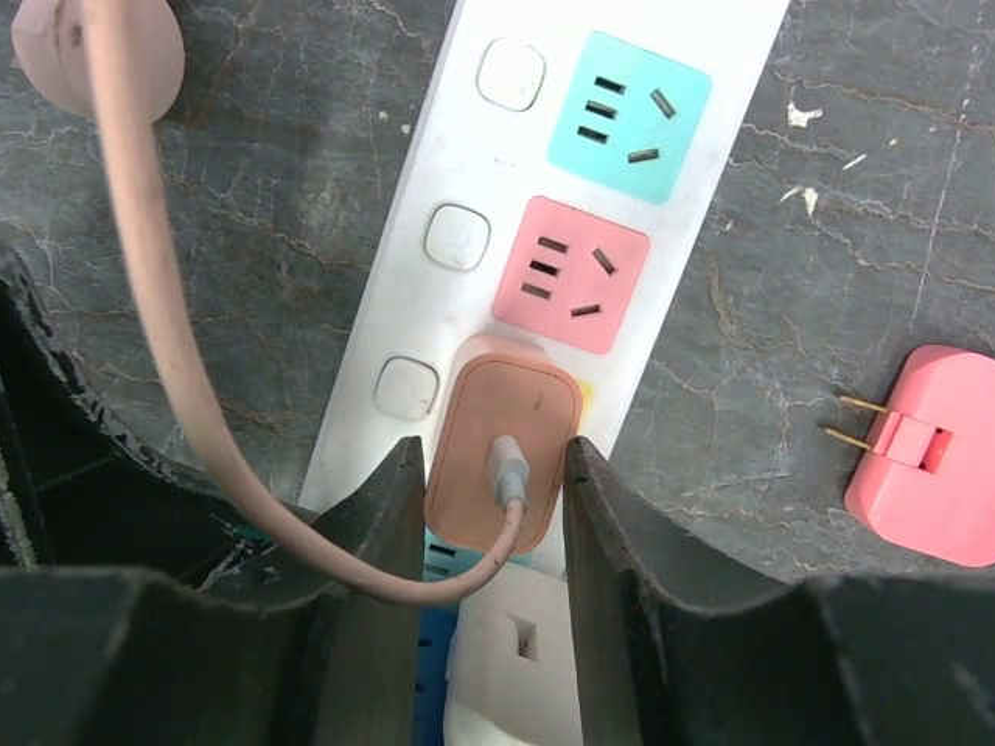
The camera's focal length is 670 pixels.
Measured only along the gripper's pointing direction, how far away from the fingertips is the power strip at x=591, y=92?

Roughly 8.0 cm ahead of the tips.

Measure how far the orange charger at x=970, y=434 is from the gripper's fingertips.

The fingertips are 15.9 cm from the orange charger at x=970, y=434.

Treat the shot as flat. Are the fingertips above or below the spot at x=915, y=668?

The fingertips appear above the spot at x=915, y=668 in the shot.

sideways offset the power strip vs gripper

About 2.4 cm to the right, I think.

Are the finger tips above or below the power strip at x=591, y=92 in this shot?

In the shot, the finger tips are below the power strip at x=591, y=92.

